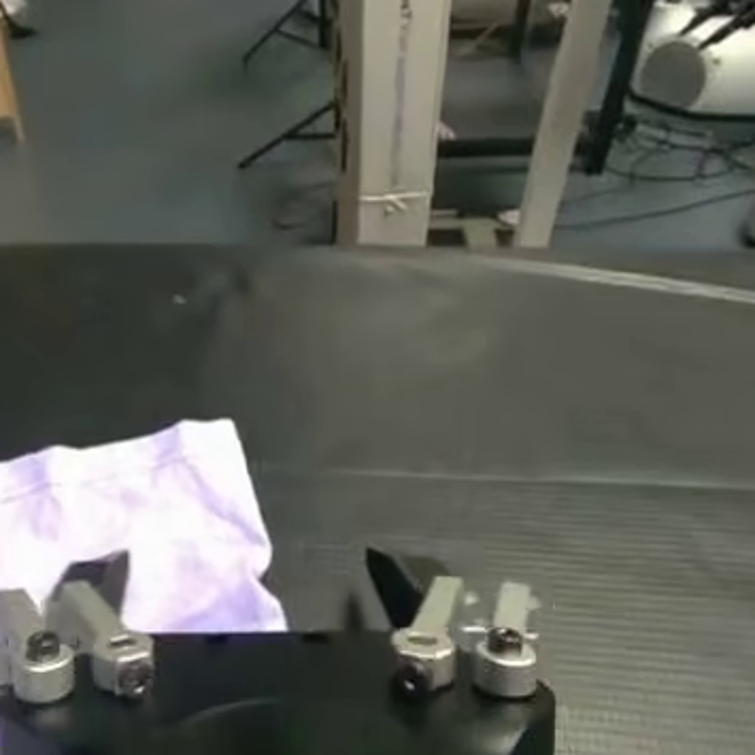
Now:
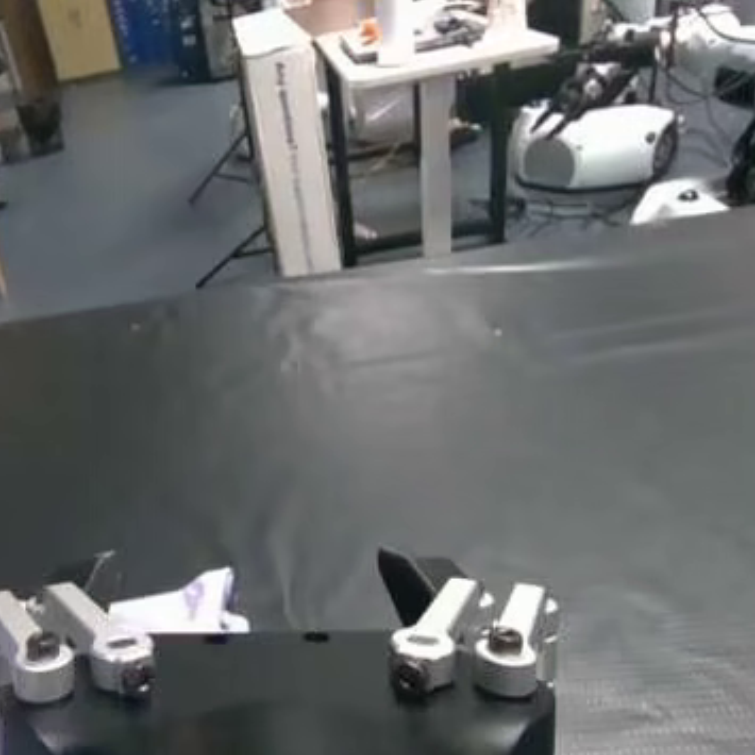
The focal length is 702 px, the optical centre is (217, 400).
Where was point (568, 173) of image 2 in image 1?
[693, 92]
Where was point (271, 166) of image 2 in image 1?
[371, 40]
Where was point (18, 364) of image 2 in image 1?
out of view
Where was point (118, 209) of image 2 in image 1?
[160, 58]
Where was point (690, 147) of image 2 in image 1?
out of view
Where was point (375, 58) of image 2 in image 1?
out of view
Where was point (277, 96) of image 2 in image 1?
out of view
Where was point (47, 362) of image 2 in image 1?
[30, 340]
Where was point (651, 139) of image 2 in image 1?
out of view
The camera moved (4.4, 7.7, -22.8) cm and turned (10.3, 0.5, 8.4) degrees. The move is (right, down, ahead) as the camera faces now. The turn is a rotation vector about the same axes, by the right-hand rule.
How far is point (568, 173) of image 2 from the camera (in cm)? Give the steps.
Match in image 1: (693, 92)
Lens distortion: too large to triangulate
Depth ≈ 247.5 cm
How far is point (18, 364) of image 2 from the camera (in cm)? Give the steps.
Match in image 1: out of view, so can't triangulate
Depth ≈ 57.7 cm
